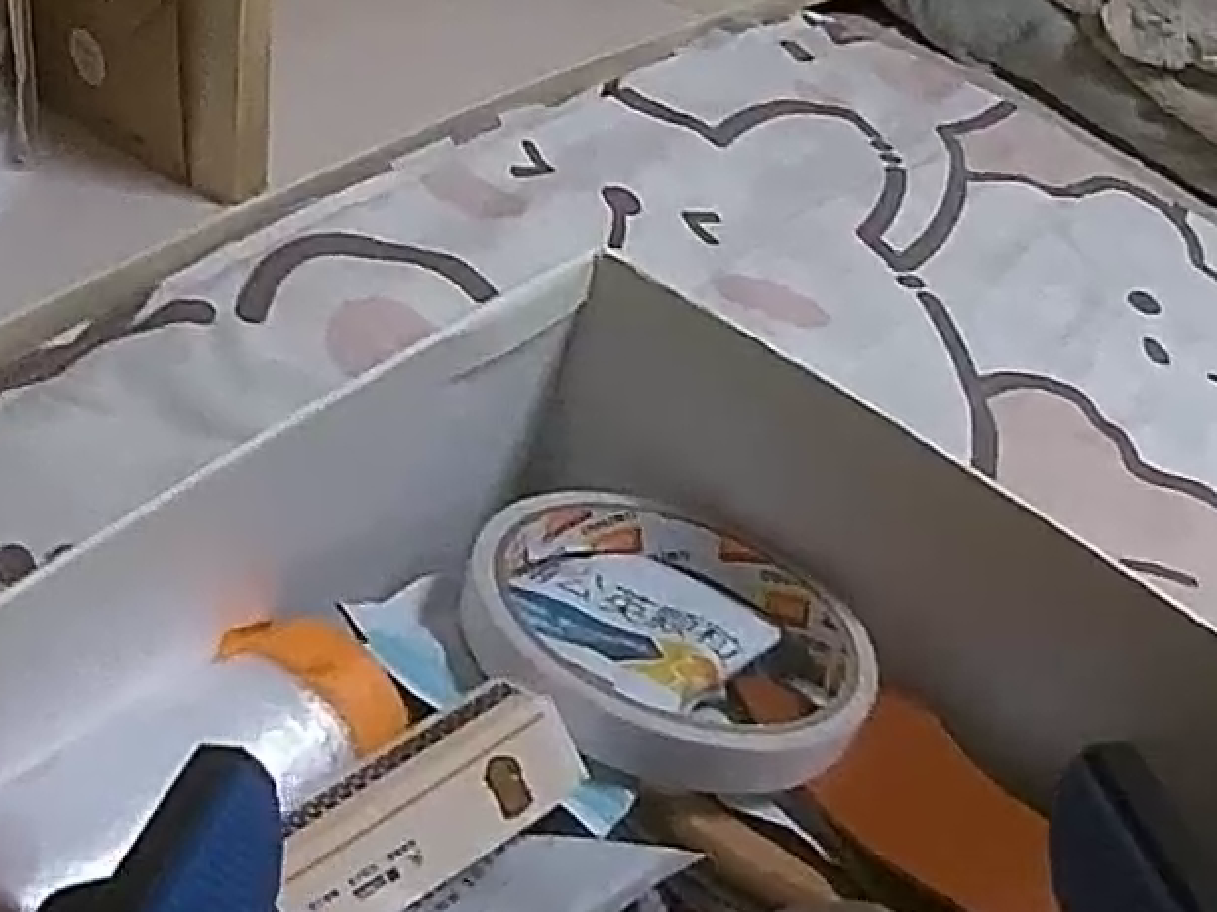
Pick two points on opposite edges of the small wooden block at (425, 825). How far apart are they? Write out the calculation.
Real size ≈ 2.5 cm
Endpoints: (377, 753), (461, 880)
Size in the image = sqrt((461 - 377)^2 + (880 - 753)^2) = 152 px
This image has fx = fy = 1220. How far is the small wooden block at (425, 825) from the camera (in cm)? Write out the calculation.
Depth = focal length * real size / size in the image = 1220 * 2.5 / 152 = 20.1 cm
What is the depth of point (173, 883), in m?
0.086
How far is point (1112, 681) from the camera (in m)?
0.253
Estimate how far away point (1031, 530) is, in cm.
25.1
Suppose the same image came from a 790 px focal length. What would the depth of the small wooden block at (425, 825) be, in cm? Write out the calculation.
Depth = focal length * real size / size in the image = 790 * 2.5 / 152 = 13.0 cm
